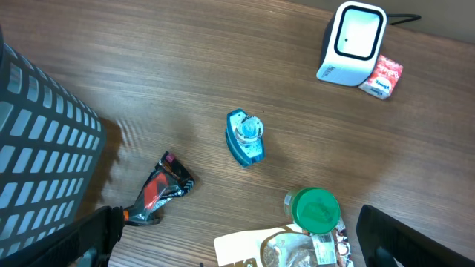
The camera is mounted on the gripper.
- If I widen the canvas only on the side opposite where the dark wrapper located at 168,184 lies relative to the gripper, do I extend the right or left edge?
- right
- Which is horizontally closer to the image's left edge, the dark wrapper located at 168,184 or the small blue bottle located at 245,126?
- the dark wrapper
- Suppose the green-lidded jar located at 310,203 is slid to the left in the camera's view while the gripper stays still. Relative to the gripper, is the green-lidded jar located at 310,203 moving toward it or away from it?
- toward it
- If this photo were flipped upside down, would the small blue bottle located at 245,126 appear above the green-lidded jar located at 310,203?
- no
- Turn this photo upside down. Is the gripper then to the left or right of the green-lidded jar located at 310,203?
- right
